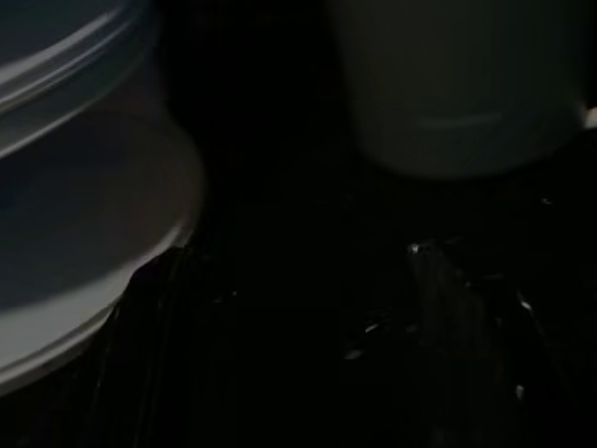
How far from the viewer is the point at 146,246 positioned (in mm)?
286

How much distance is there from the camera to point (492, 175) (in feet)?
1.00

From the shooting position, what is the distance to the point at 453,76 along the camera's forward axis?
0.900 ft

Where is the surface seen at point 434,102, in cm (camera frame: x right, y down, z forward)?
(5.8, -5.2, 28.4)

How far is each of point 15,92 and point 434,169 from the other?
0.606ft

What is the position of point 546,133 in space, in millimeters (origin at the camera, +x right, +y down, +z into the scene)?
(109, -41, 299)

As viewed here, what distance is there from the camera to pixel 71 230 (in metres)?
0.30

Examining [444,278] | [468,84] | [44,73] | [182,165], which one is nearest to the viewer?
[444,278]

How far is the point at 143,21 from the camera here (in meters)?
0.26

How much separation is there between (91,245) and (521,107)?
198 mm

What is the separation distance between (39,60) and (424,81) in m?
0.15

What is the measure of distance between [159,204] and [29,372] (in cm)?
9.6

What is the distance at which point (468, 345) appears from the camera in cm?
8.9

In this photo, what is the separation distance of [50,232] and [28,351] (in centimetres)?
7.0

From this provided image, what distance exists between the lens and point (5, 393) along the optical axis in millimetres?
253

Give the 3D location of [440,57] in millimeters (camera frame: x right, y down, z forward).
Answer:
(58, -69, 270)

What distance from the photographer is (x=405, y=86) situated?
0.932 feet

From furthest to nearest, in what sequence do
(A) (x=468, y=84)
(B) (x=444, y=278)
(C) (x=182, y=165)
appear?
(C) (x=182, y=165) > (A) (x=468, y=84) > (B) (x=444, y=278)

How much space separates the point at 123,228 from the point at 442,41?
0.16 m

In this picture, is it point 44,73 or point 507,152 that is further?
point 507,152

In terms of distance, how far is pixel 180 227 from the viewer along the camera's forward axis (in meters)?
0.29

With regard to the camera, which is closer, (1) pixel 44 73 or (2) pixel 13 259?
(1) pixel 44 73
